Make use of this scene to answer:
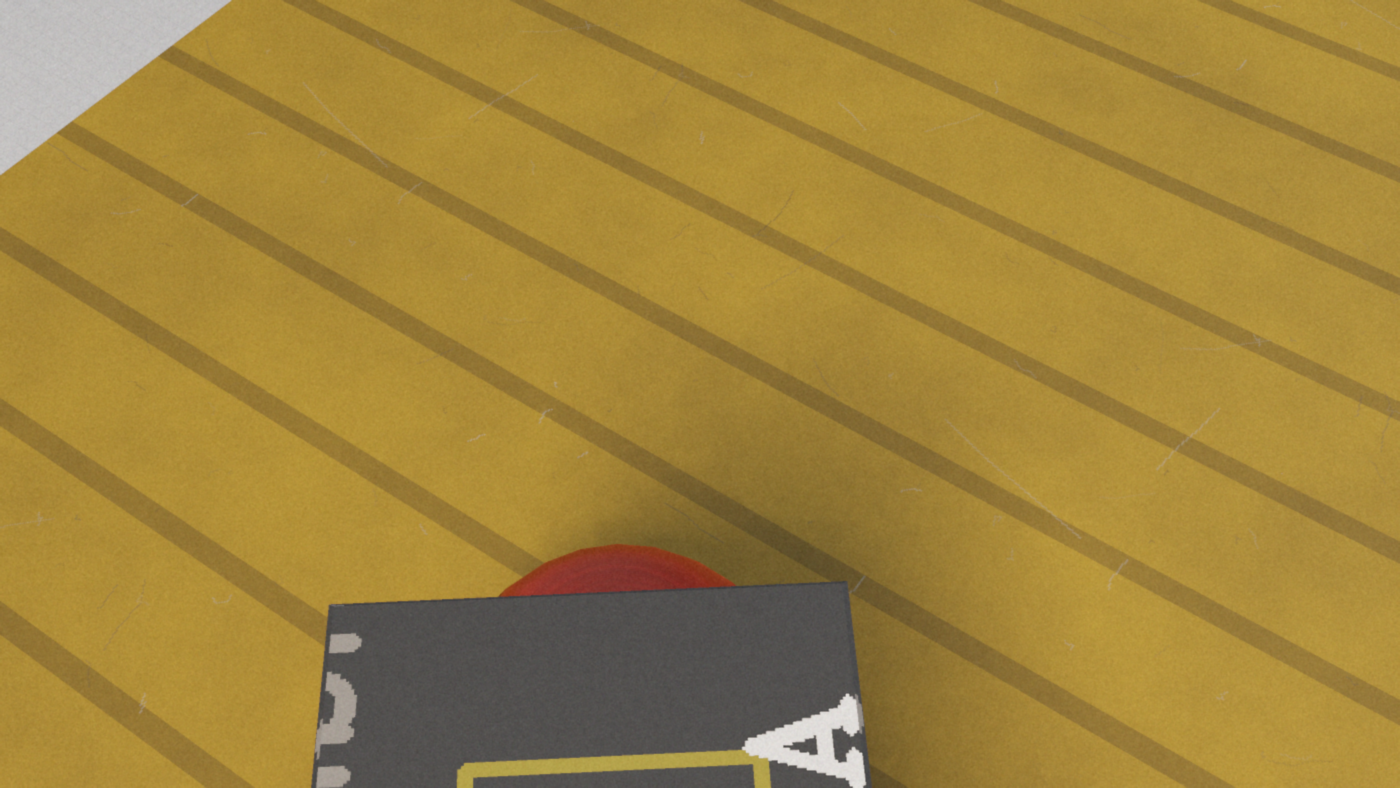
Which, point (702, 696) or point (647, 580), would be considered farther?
point (647, 580)

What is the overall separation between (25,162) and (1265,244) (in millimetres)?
354

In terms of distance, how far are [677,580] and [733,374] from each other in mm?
117

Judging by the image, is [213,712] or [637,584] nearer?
[637,584]

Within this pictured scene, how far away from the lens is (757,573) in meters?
0.402

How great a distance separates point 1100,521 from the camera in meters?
0.410

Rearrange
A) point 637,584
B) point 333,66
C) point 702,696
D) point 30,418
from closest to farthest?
point 702,696
point 637,584
point 30,418
point 333,66

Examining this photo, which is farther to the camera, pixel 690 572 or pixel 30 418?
pixel 30 418

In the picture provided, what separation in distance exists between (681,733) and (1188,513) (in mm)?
247

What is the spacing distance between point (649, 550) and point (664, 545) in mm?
67

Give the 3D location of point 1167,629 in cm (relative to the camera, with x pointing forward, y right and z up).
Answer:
(39.2, 10.9, -5.5)

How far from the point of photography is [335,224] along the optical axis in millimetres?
472

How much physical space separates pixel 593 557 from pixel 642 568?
11 mm

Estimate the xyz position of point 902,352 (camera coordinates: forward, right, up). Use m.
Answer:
(0.443, 0.053, 0.011)

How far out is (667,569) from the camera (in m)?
0.332

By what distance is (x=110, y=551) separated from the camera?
0.406 metres

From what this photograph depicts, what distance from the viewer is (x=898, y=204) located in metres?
0.475

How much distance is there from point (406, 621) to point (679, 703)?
0.116ft

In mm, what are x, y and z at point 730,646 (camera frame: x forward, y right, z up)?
(204, 4, -31)

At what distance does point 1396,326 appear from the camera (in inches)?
17.62

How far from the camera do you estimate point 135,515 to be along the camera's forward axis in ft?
1.354

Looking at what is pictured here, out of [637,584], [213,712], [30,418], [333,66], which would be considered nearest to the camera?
[637,584]

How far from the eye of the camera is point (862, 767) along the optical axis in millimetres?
195
